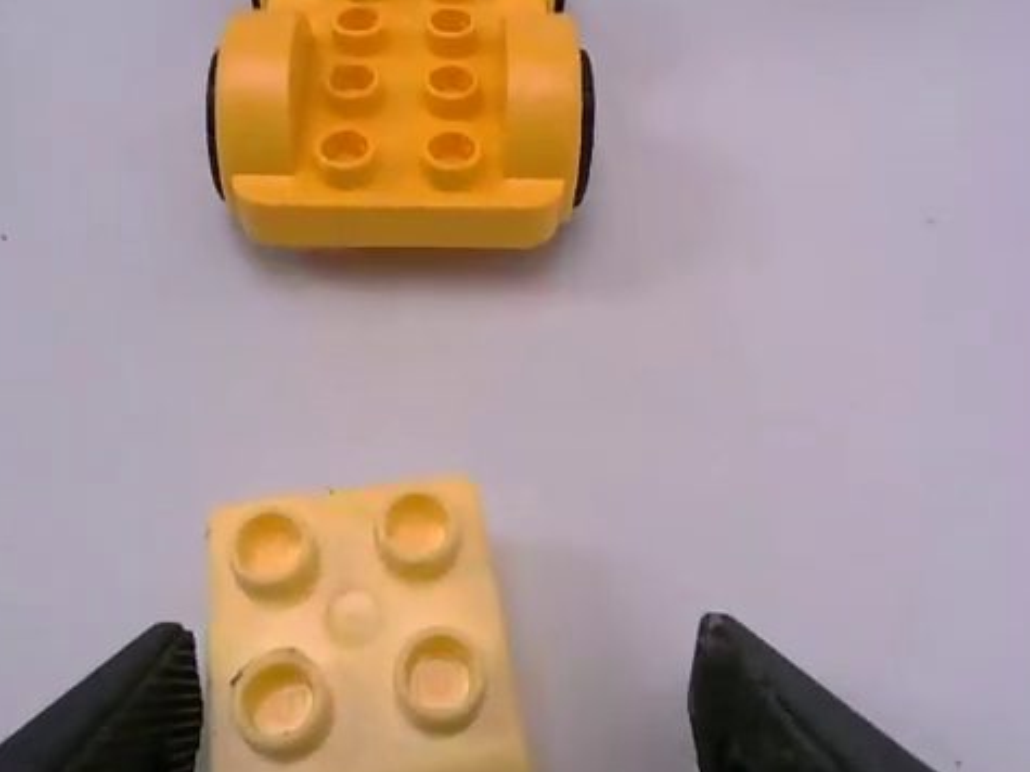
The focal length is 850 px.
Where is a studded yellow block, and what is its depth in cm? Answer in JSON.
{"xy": [363, 725], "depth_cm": 8.5}
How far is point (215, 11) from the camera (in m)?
0.187
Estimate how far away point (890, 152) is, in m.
0.165
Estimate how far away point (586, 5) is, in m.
0.190
